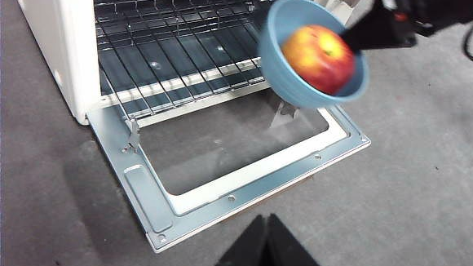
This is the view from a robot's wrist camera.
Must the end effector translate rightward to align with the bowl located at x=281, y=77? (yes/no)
Yes.
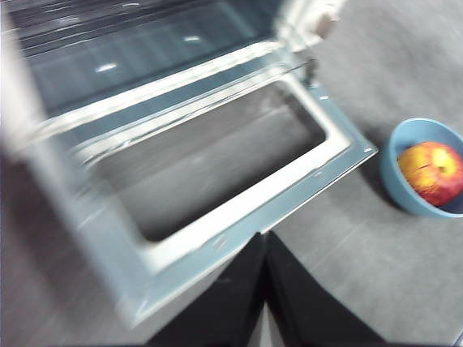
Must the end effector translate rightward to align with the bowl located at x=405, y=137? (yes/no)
Yes.
